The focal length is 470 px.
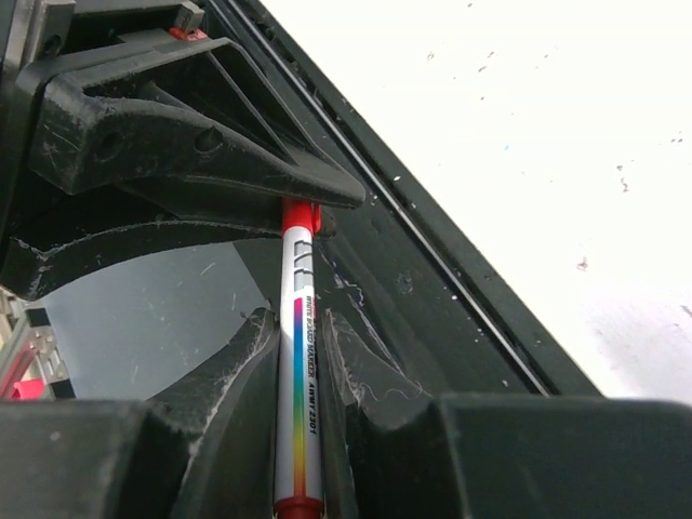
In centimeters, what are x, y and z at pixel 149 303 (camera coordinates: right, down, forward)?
(-21.2, 4.7, 49.0)

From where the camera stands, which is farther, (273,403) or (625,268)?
(625,268)

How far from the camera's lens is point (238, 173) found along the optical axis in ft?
0.474

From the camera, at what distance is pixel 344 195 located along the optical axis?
0.591 ft

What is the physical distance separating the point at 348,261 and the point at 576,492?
315 millimetres

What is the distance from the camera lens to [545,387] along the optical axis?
0.896 feet

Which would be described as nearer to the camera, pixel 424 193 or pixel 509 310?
pixel 509 310

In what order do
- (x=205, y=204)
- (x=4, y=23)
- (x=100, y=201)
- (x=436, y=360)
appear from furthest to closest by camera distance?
(x=436, y=360), (x=205, y=204), (x=100, y=201), (x=4, y=23)

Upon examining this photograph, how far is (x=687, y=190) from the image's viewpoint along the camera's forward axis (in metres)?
0.233

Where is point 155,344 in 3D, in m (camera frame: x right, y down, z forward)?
(-0.204, 0.091, 0.486)

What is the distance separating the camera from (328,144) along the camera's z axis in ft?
1.160

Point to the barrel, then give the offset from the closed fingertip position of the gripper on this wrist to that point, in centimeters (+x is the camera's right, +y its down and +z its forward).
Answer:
(298, 368), offset (0.4, 0.9, -3.4)

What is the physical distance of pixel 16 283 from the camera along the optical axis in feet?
0.366

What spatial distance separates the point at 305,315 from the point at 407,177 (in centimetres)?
20.8

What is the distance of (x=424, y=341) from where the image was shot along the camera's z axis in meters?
0.312

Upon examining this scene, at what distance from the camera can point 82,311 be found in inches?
22.72

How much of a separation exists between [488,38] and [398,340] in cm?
19.6

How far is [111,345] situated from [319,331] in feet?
1.633
